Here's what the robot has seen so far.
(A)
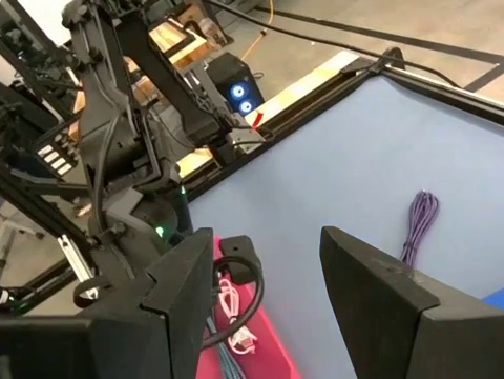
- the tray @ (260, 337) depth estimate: 44.9 cm
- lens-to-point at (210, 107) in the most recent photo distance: 64.6 cm
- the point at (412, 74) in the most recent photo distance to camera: 67.1 cm
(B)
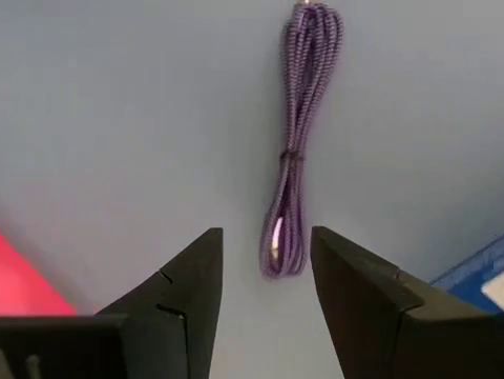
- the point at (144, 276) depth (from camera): 25.3 cm
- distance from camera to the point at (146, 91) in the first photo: 157.1 cm
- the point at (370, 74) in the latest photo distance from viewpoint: 20.4 cm
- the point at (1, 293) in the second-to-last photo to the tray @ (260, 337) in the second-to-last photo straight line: 58.7 cm
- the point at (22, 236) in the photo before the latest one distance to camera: 299.9 cm
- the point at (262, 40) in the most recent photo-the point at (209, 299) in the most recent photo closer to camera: The point at (209, 299) in the most recent photo
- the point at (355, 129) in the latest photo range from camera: 21.0 cm
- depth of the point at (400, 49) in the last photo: 19.9 cm
